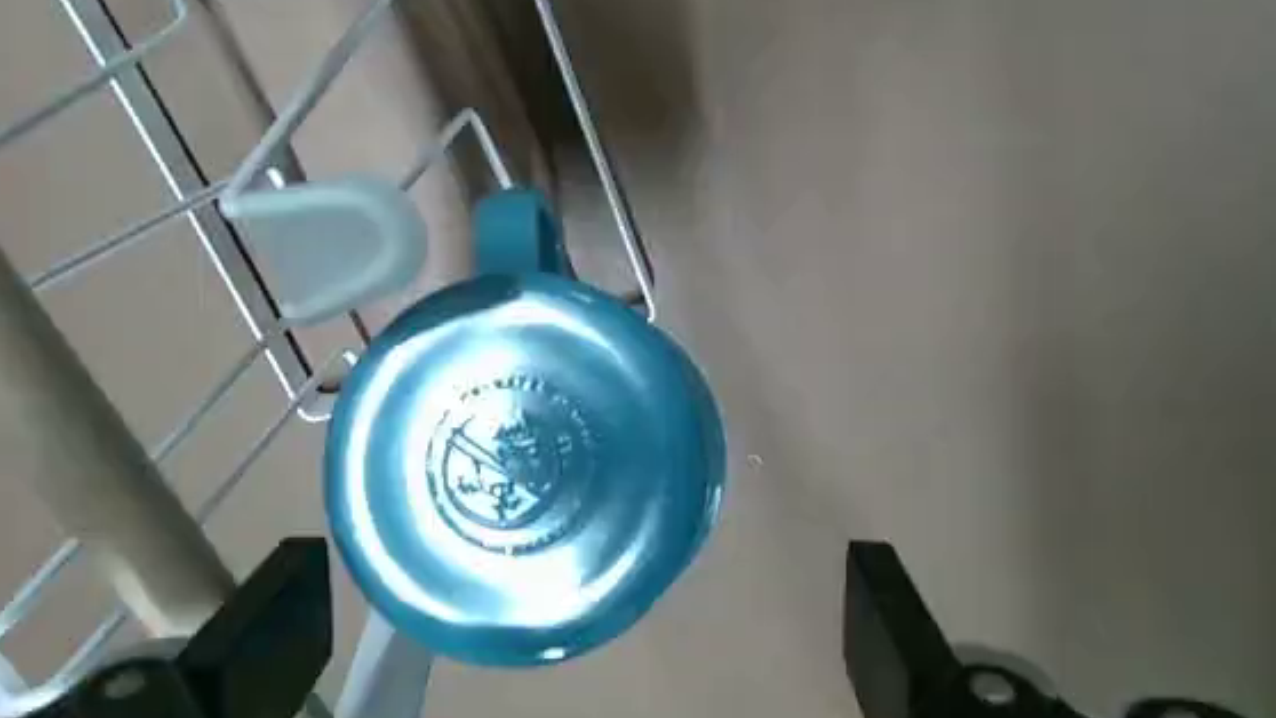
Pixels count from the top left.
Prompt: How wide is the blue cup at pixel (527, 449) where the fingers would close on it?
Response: Roughly 6.5cm.

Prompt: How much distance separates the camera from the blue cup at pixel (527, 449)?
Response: Roughly 14.8cm.

